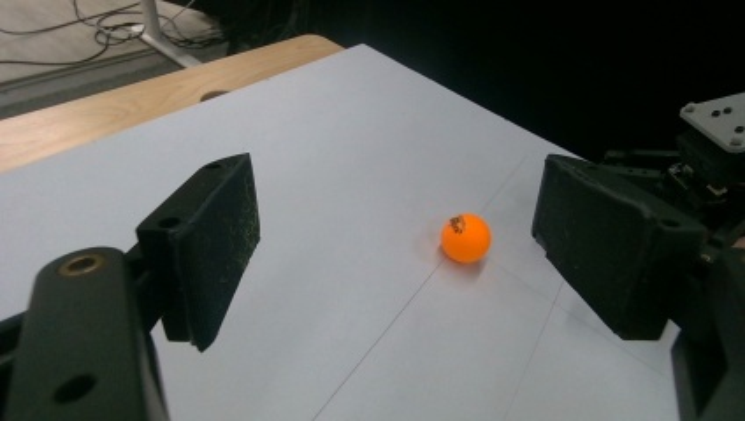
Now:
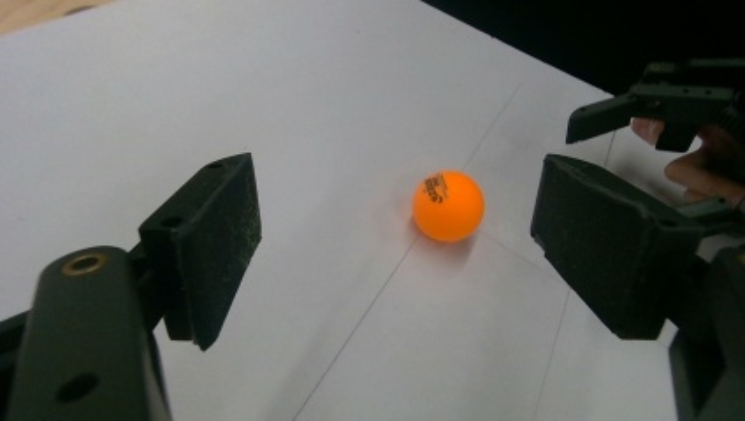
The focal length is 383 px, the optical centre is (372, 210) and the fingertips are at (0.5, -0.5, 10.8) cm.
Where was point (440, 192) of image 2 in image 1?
[460, 226]
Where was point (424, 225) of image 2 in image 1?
[448, 249]
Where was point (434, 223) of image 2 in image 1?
[456, 248]
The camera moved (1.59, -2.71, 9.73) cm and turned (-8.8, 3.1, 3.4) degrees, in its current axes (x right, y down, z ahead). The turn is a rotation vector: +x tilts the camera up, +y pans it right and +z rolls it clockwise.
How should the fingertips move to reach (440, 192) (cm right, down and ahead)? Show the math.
In image 1: (460, 226)
Lens distortion: small
Corrected for the turn = (460, 226) rotated by (8.8, -3.1, -3.4) degrees = (438, 163)
Shift in y = 163 - 192 = -29 px
Pixels from centre = 163 - 210 = -47 px
Depth = (focal length × move down - pixels from centre × move ahead) / shift = (383 × (-2.71) - (-47) × 9.73) / (-29) = (-1037.93 - (-457.31)) / (-29) = -580.62 / (-29) = 20.0 cm
Right of the camera = (x - centre x) × depth / focal length = (440 - 372) × 20.0 / 383 = 3.6 cm
Down from the camera = (y - centre y) × depth / focal length = (192 - 210) × 20.0 / 383 = -0.9 cm
Offset = (right, down, depth) - fingertips = (3.6, -0.9, 20.0) - (0.5, -0.5, 10.8) = (3.1, -0.4, 9.2) cm
Between the fingers? no
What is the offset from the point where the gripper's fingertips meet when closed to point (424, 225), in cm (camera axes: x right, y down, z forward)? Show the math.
In image 1: (448, 249)
Lens distortion: small
Corrected for the turn = (448, 249) rotated by (8.8, -3.1, -3.4) degrees = (427, 186)
Shift in y = 186 - 225 = -39 px
Pixels from centre = 186 - 210 = -24 px
Depth = (focal length × move down - pixels from centre × move ahead) / shift = (383 × (-2.71) - (-24) × 9.73) / (-39) = (-1037.93 - (-233.52)) / (-39) = -804.41 / (-39) = 20.6 cm
Right of the camera = (x - centre x) × depth / focal length = (424 - 372) × 20.6 / 383 = 2.8 cm
Down from the camera = (y - centre y) × depth / focal length = (225 - 210) × 20.6 / 383 = 0.8 cm
Offset = (right, down, depth) - fingertips = (2.8, 0.8, 20.6) - (0.5, -0.5, 10.8) = (2.3, 1.3, 9.8) cm
Between the fingers? no
